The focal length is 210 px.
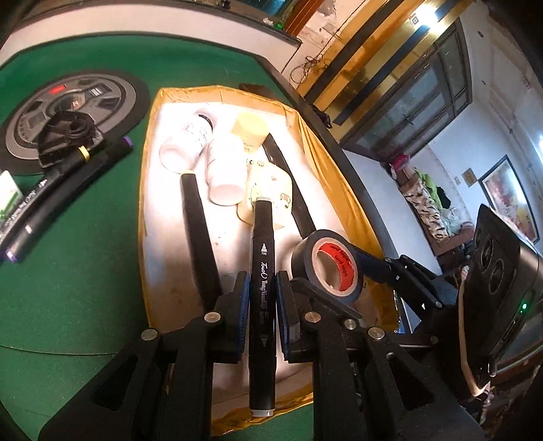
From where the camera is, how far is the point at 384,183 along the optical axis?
271.0cm

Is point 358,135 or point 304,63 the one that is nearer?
point 304,63

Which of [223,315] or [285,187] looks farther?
[285,187]

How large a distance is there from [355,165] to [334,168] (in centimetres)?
254.3

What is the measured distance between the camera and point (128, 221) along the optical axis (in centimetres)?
13.1

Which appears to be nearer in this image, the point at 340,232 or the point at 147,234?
the point at 147,234

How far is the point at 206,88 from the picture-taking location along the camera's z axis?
19.3 cm

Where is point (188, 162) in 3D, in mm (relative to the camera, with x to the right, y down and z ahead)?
(-59, -50, 158)

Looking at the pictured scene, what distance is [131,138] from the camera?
16.5cm

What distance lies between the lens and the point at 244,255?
0.160 metres

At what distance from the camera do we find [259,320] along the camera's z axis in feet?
0.333

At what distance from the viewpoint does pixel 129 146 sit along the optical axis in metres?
0.150

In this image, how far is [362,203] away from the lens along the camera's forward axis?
29.8 centimetres

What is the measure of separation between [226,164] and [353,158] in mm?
2749

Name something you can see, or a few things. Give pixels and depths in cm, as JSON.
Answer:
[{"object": "bottles", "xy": [223, 169], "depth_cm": 16.0}, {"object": "tray", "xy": [149, 142], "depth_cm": 13.1}, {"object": "green counter", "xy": [85, 254], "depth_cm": 10.3}, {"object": "black marker", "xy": [260, 271], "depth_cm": 11.9}]

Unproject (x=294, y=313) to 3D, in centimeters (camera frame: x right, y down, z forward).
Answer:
(1.4, 3.8, 8.2)

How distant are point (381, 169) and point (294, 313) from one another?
11.825 ft

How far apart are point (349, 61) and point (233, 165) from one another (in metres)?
1.543
